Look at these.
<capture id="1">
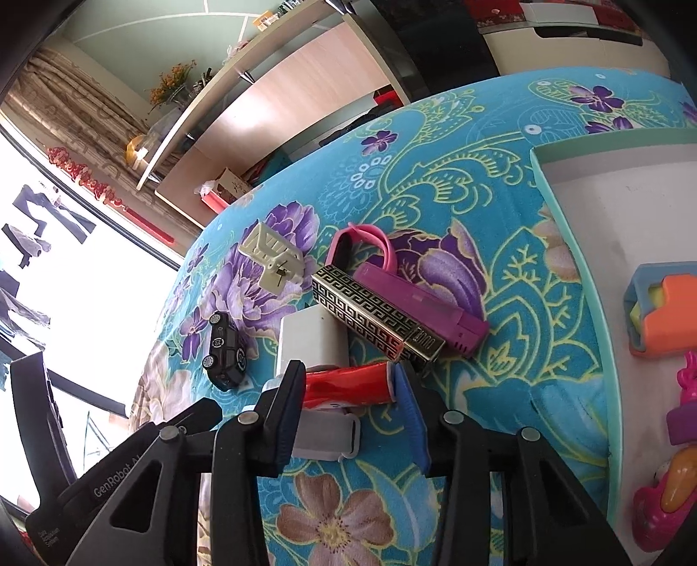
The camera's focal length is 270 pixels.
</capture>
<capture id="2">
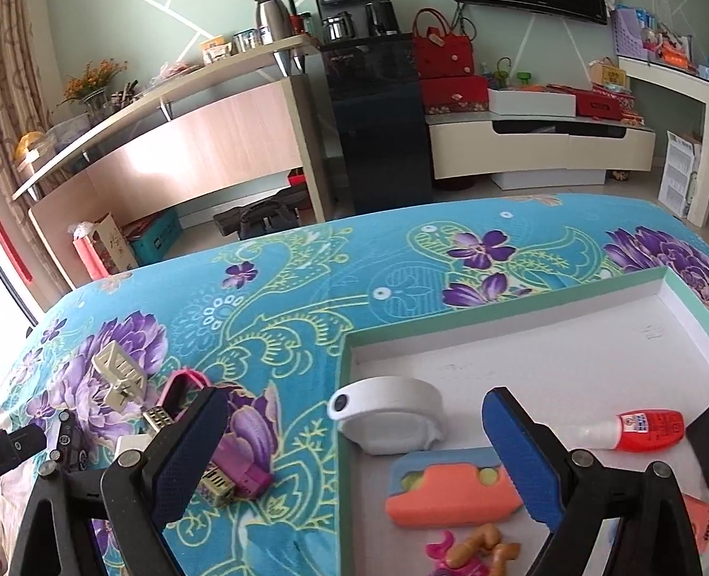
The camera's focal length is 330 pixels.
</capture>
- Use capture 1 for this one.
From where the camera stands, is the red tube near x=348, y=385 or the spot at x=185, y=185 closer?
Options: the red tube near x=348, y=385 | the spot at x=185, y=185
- the red tube near x=348, y=385
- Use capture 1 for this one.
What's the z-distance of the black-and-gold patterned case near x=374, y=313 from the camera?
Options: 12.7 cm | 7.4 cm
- 12.7 cm
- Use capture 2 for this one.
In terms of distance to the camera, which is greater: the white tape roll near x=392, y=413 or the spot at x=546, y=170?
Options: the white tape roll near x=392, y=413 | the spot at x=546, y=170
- the spot at x=546, y=170
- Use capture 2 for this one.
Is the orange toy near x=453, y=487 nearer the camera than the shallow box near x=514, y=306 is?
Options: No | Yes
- Yes
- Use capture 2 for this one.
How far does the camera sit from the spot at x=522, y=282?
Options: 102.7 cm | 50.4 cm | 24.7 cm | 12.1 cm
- 24.7 cm
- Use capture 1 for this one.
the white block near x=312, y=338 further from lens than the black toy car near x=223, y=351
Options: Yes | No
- No
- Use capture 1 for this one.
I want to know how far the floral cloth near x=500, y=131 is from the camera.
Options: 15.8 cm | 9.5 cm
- 15.8 cm
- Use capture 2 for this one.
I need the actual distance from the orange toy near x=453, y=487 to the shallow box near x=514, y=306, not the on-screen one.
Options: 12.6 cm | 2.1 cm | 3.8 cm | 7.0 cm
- 12.6 cm
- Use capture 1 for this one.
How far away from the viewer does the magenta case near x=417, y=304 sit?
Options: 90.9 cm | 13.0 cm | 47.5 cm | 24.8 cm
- 13.0 cm
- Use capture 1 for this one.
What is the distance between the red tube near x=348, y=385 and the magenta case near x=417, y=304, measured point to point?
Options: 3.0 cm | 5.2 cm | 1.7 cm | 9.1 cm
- 5.2 cm
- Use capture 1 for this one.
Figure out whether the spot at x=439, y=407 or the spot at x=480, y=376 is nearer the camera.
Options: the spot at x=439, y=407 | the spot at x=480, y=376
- the spot at x=439, y=407
